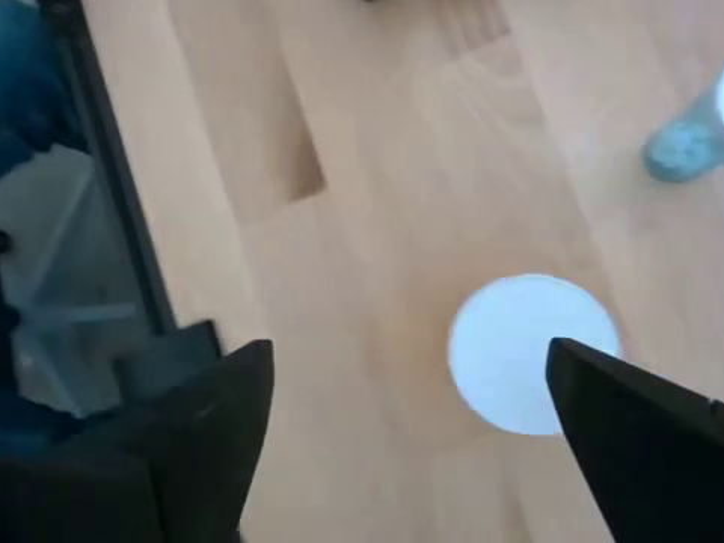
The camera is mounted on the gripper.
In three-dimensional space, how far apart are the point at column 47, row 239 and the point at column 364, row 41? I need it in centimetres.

~93.8 cm

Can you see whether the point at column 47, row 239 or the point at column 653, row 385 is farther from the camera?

the point at column 47, row 239

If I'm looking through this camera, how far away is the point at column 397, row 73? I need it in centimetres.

~21.1 cm

